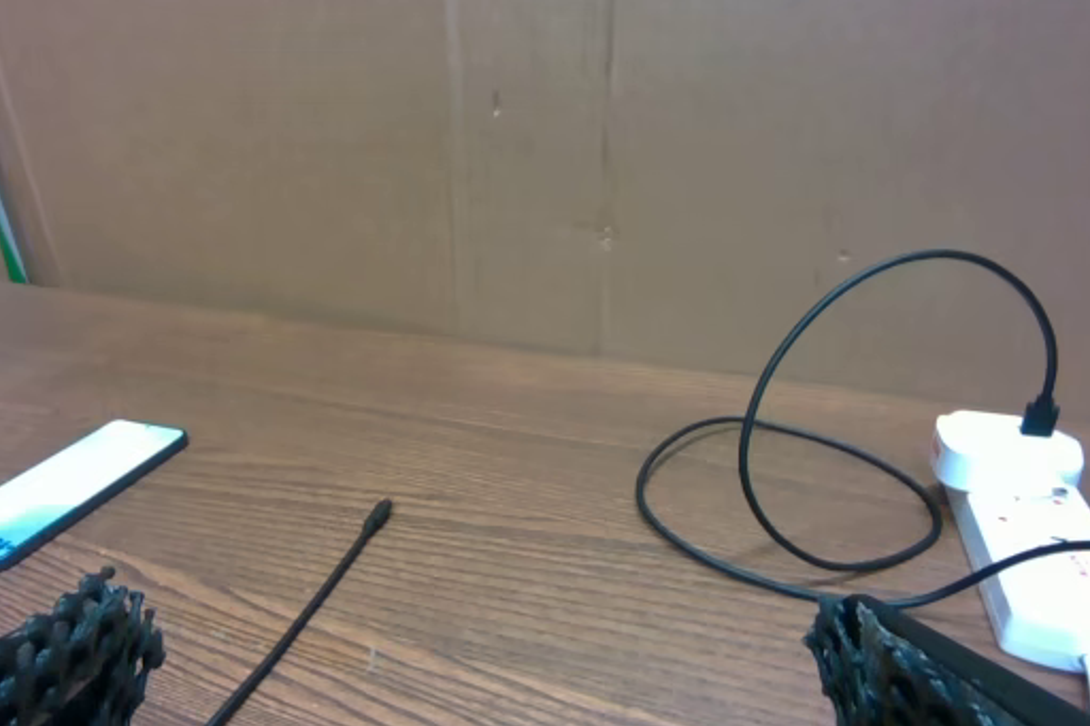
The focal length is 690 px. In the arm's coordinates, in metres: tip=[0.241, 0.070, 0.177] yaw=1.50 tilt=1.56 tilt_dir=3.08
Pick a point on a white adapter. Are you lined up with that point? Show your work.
White adapter: at (1078, 620)
Going straight down, the gripper lands: below the image
Error right in the image ≈ 0.258 m
Error up in the image ≈ 0.165 m
Image right, in the arm's axes = (cos(yaw), sin(yaw)) = (cos(1.50), sin(1.50)) = (0.071, 0.997)
Image up, in the arm's axes = (-sin(yaw), cos(yaw)) = (-0.997, 0.071)
Move = error right · image right + error up · image up = 0.258 · (0.071, 0.997) + 0.165 · (-0.997, 0.071) = (-0.146, 0.269) m
Goal = tip + move = (0.241, 0.070) + (-0.146, 0.269) = (0.095, 0.339) m
Length of the move = √((-0.146)² + 0.269²) = 0.306 m
Lined up (within 0.02 m)? 0.306 ≥ 0.02, so no
